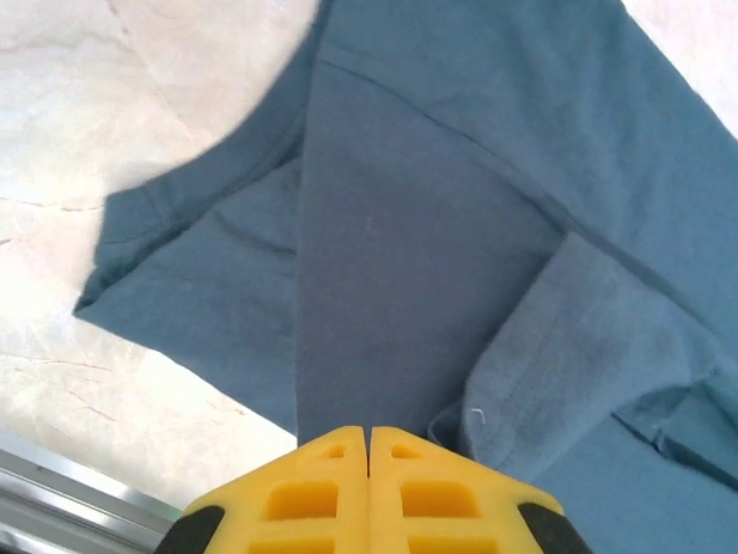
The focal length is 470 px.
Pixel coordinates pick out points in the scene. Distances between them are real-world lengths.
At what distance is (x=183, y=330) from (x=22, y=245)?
75 millimetres

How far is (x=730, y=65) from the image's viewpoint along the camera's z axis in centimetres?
22.3

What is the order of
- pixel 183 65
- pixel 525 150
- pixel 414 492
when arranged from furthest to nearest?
pixel 525 150, pixel 183 65, pixel 414 492

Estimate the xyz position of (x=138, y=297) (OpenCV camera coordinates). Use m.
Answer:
(-0.101, 0.009, 0.203)

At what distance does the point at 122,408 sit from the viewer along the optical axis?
208 millimetres

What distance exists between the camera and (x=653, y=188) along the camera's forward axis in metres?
0.225

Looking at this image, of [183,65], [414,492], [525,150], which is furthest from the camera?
[525,150]

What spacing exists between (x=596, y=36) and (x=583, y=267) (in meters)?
0.106

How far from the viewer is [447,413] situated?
210 mm

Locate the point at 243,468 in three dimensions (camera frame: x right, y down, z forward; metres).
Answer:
(-0.059, 0.090, 0.218)

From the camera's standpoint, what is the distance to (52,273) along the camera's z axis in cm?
19.8

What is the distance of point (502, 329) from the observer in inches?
7.99

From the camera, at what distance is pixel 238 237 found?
0.205 metres

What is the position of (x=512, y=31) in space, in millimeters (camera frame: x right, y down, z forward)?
(64, -109, 208)

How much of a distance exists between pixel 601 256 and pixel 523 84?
0.085m

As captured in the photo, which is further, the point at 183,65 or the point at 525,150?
the point at 525,150

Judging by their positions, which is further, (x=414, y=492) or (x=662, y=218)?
(x=662, y=218)

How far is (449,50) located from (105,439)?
0.761ft

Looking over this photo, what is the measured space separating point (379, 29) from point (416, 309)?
0.404 ft

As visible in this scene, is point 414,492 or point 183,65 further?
point 183,65

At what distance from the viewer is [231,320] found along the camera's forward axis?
0.209 m

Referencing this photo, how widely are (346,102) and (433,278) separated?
8.6 centimetres

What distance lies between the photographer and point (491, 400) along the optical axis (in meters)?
0.198
